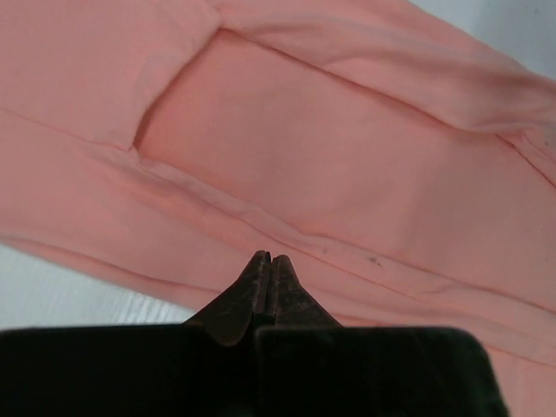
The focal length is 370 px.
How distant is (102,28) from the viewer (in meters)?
0.214

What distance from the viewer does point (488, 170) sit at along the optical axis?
0.281 m

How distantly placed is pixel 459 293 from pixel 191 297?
0.196m

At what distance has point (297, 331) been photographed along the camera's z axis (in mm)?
33

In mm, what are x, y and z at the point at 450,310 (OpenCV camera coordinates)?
(130, 77, 273)

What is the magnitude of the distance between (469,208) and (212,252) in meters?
0.194

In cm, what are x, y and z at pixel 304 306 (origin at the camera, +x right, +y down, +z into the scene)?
(0.6, 2.3, 8.8)

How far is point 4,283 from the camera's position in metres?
0.214

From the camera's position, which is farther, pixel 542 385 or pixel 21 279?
pixel 542 385

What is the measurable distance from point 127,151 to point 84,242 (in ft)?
0.189

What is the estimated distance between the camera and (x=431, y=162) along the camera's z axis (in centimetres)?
27.0

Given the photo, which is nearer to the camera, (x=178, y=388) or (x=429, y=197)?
(x=178, y=388)

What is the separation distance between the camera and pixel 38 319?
218 mm

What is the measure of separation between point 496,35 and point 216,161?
0.236 m

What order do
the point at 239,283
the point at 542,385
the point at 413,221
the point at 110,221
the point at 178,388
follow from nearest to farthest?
the point at 178,388 → the point at 239,283 → the point at 110,221 → the point at 413,221 → the point at 542,385

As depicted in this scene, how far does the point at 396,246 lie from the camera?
0.265 m

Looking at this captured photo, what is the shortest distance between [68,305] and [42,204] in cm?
6.1

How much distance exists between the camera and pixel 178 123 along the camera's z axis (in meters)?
0.228

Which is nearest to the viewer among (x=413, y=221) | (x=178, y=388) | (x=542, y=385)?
(x=178, y=388)

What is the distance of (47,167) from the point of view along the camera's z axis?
208mm

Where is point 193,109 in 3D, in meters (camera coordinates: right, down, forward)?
(-0.052, -0.060, 0.230)

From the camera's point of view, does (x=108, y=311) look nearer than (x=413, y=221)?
Yes

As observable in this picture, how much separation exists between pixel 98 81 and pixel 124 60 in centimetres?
1.9
